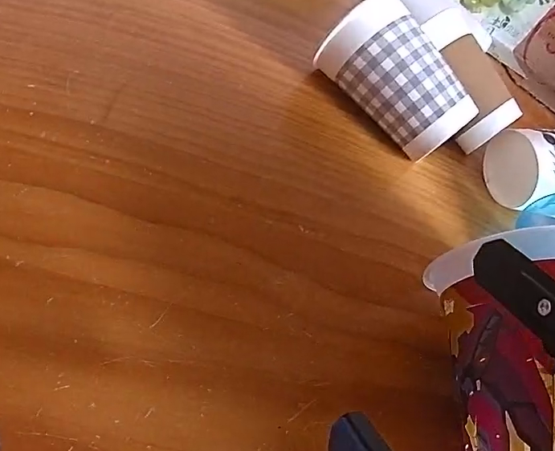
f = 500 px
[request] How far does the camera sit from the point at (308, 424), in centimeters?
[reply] Roughly 17.7 cm from the viewpoint.
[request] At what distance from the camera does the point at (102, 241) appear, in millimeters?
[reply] Close to 179 mm.
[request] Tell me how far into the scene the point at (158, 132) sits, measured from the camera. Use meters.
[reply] Close to 0.221 m.
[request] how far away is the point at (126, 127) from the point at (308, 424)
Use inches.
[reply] The distance is about 5.9 in.
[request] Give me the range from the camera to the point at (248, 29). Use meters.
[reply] Estimated at 0.303 m.
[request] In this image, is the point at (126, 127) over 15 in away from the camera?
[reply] no
